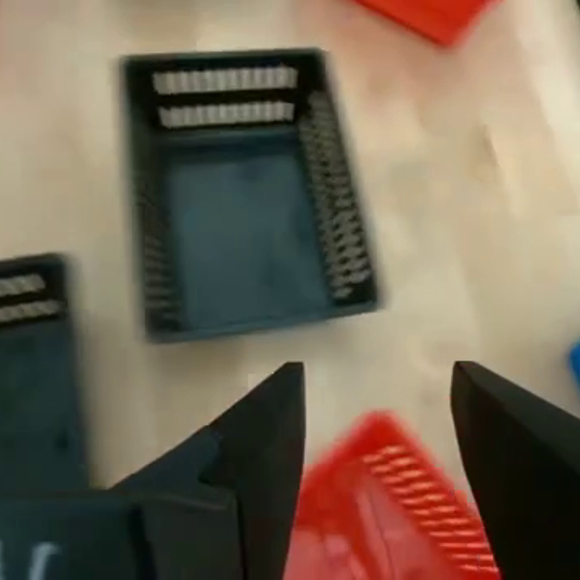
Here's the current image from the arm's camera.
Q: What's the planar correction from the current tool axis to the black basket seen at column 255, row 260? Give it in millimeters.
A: 52 mm to the left, then 30 mm down
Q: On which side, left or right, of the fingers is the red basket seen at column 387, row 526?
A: Right
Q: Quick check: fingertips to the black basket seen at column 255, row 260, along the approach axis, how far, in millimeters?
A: 186 mm
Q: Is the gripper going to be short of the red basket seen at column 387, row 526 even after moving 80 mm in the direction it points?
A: Yes
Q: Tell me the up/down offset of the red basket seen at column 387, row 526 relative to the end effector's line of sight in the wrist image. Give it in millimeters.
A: 147 mm down
